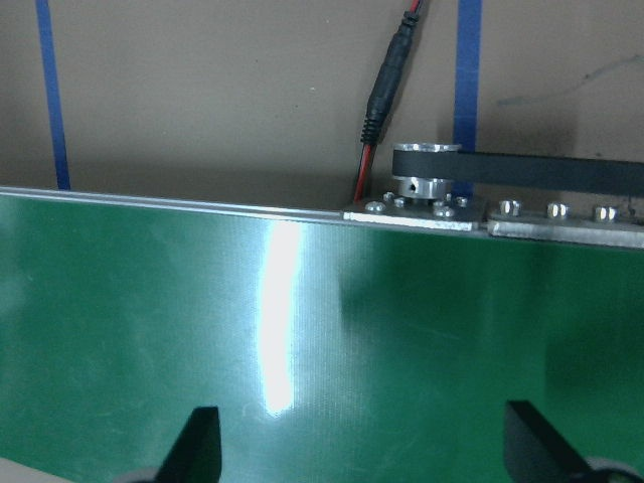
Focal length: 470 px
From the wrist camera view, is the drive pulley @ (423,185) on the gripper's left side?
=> no
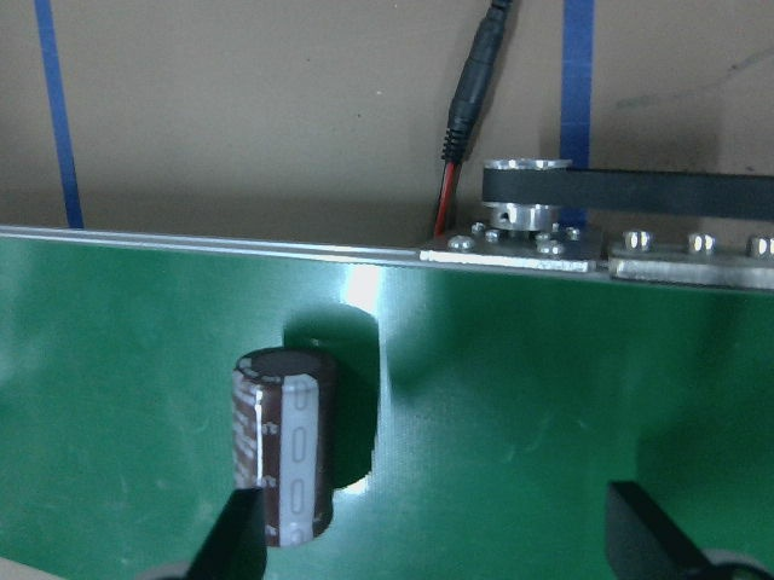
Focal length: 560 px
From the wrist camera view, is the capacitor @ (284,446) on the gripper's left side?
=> yes
